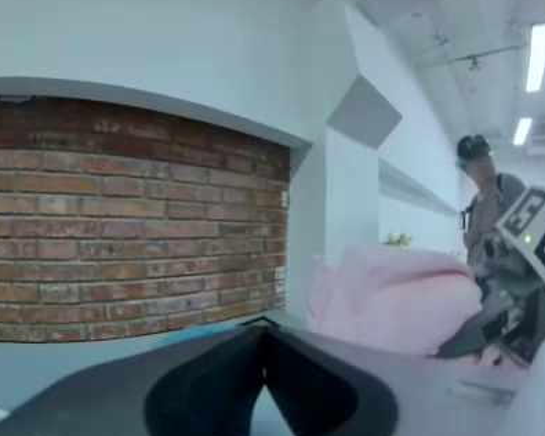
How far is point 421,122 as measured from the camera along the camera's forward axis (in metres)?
1.78

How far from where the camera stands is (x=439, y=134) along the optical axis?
7.770 feet

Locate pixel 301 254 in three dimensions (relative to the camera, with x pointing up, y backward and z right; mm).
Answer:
(-144, -810, 115)

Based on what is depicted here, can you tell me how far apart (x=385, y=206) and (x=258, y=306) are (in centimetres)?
123.8

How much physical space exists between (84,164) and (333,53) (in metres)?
0.92

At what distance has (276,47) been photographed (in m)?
0.67

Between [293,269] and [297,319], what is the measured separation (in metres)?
0.21

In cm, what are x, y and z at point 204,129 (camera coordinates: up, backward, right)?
(30.1, -65.0, -22.4)

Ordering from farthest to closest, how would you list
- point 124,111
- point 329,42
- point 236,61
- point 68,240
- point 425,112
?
1. point 425,112
2. point 329,42
3. point 236,61
4. point 124,111
5. point 68,240

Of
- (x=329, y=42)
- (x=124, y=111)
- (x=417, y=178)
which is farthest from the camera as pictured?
(x=417, y=178)

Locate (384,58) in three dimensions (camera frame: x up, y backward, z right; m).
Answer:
(0.747, -0.785, 0.529)

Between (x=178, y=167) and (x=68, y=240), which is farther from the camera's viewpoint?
(x=178, y=167)

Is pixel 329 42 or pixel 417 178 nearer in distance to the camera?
pixel 329 42

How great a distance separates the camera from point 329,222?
731 millimetres

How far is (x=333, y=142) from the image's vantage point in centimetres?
75.8

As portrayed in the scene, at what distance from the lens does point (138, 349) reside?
0.44 metres

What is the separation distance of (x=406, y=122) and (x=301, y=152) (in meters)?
1.26

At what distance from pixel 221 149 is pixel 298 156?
0.32 m

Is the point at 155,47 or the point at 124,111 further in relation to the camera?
the point at 124,111

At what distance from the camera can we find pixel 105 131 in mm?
462

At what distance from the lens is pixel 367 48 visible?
67.6cm

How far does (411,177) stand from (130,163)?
68.46 inches

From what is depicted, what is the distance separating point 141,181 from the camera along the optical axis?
53.1 centimetres
